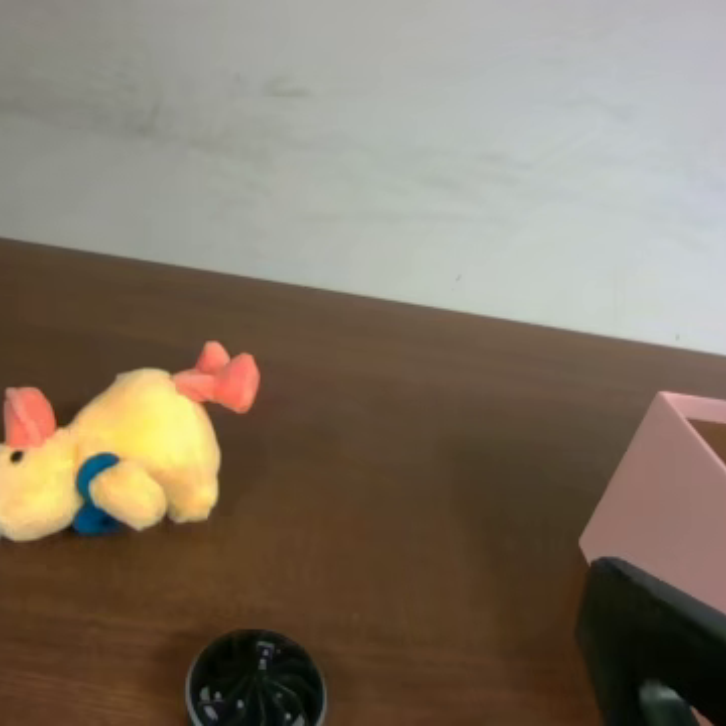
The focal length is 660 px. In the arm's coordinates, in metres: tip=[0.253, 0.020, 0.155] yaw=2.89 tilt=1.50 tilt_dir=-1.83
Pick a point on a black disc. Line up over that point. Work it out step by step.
Black disc: pixel (257, 684)
Spot straight below the gripper: below the picture
Error right in the picture: about 0.015 m
Error up in the picture: about 0.081 m
Picture right, in the arm's axes = (cos(yaw), sin(yaw)) = (cos(2.89), sin(2.89)) = (-0.969, 0.249)
Picture up, in the arm's axes = (-sin(yaw), cos(yaw)) = (-0.249, -0.969)
Move = error right * picture right + error up * picture up = 0.015 * (-0.969, 0.249) + 0.081 * (-0.249, -0.969) = (-0.035, -0.075) m
Goal = tip + move = (0.253, 0.020) + (-0.035, -0.075) = (0.218, -0.055) m
Distance to move = sqrt((-0.035)^2 + (-0.075)^2) = 0.083 m
Already lined up (within 0.02 m)? 0.083 >= 0.02, so no
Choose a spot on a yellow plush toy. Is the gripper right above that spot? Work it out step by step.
Yellow plush toy: pixel (107, 472)
Spot straight below the gripper: below the picture
Error right in the picture: about -0.058 m
Error up in the picture: about 0.169 m
Picture right, in the arm's axes = (cos(yaw), sin(yaw)) = (cos(2.89), sin(2.89)) = (-0.969, 0.249)
Picture up, in the arm's axes = (-sin(yaw), cos(yaw)) = (-0.249, -0.969)
Move = error right * picture right + error up * picture up = -0.058 * (-0.969, 0.249) + 0.169 * (-0.249, -0.969) = (0.014, -0.178) m
Goal = tip + move = (0.253, 0.020) + (0.014, -0.178) = (0.267, -0.158) m
Distance to move = sqrt(0.014^2 + (-0.178)^2) = 0.179 m
Lined up (within 0.02 m)? 0.179 >= 0.02, so no
